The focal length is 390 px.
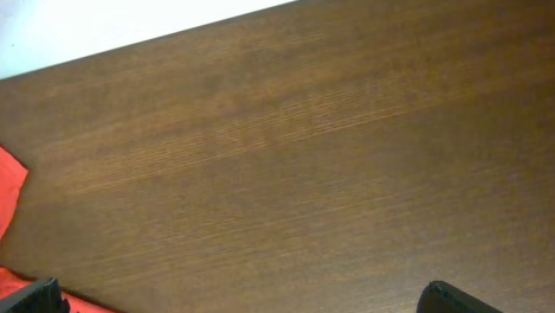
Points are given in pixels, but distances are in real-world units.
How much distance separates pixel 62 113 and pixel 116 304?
0.683 feet

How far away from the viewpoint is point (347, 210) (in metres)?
0.38

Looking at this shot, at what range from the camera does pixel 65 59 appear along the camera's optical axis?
0.40 m

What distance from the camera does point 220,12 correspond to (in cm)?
39.8

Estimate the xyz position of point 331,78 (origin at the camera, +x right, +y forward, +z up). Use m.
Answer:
(0.055, 0.400, 0.079)

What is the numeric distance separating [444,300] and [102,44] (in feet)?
1.35

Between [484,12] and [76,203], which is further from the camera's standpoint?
[484,12]

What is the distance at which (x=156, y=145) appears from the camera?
0.39 metres

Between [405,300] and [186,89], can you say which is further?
[186,89]

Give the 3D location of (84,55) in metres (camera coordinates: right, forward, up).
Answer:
(-0.214, 0.406, 0.112)

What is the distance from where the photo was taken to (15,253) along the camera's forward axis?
36.6 centimetres

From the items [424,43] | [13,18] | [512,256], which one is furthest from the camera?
[424,43]

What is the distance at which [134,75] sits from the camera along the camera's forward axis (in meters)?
0.40

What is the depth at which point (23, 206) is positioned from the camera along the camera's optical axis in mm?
375

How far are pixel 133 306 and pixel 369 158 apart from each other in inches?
10.67

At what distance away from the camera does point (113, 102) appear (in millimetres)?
396

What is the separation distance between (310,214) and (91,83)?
0.887 ft

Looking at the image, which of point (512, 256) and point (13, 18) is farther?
point (512, 256)

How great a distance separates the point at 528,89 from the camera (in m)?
0.40

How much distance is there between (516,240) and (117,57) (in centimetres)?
43.5

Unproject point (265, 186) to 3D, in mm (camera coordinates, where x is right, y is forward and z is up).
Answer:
(-13, 380, -30)

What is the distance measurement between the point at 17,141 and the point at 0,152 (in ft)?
0.06

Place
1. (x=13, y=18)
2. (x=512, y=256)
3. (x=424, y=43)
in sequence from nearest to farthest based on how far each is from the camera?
(x=13, y=18) < (x=512, y=256) < (x=424, y=43)
